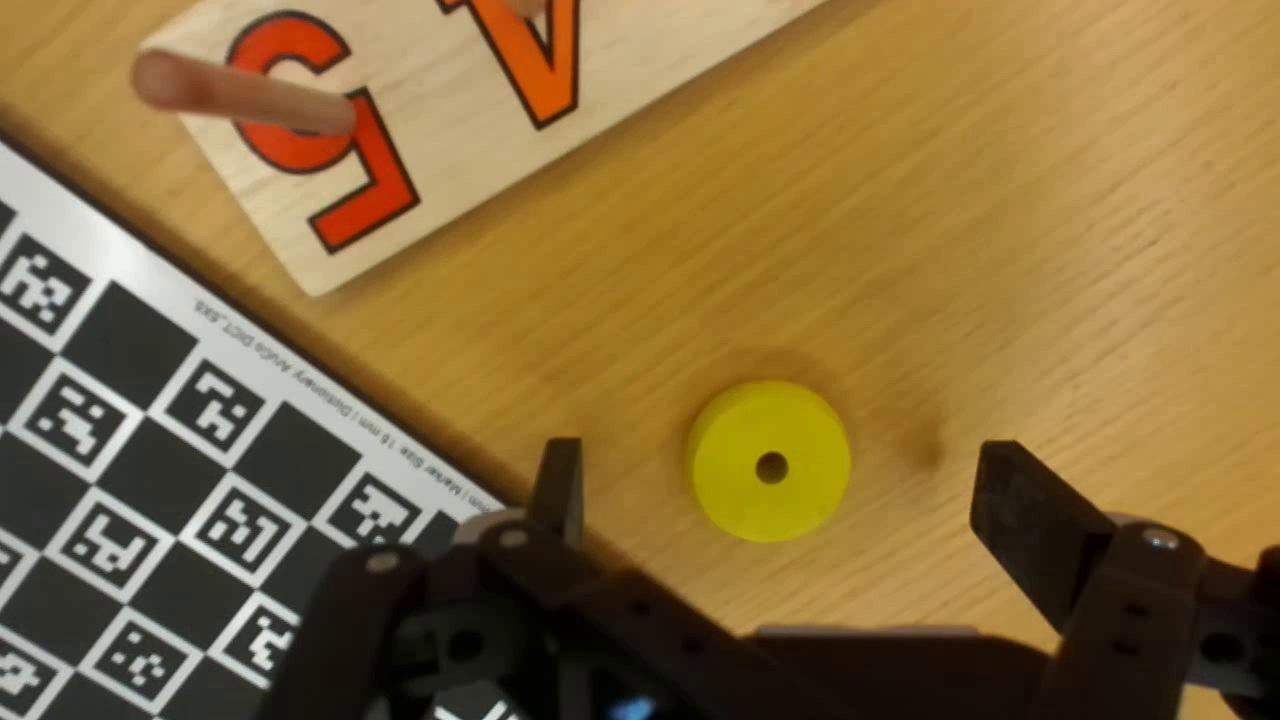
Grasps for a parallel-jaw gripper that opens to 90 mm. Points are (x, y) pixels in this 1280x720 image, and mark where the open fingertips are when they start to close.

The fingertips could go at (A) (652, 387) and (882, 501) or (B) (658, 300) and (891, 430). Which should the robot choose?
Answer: A

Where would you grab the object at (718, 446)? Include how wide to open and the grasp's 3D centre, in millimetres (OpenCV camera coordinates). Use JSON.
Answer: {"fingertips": [[649, 504], [885, 405]], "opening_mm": 58, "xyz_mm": [28, 21, 167]}

